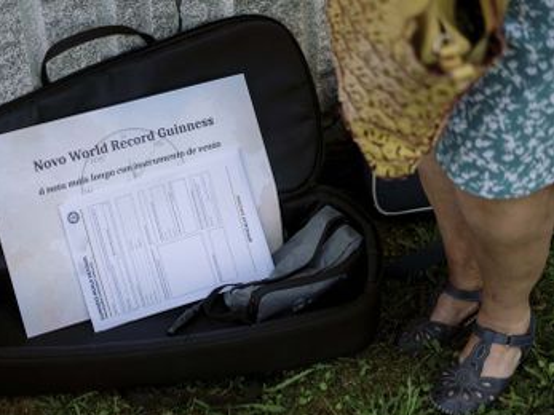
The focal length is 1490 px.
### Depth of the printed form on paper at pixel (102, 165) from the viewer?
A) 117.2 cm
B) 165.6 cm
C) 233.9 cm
C) 233.9 cm

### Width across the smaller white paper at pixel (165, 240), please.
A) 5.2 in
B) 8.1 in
B) 8.1 in

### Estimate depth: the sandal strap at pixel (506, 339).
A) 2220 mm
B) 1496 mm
A) 2220 mm

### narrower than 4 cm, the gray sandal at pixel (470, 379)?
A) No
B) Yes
A) No

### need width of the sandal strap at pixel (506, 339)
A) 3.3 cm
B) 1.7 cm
B) 1.7 cm

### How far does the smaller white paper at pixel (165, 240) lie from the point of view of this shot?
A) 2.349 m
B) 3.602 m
A) 2.349 m

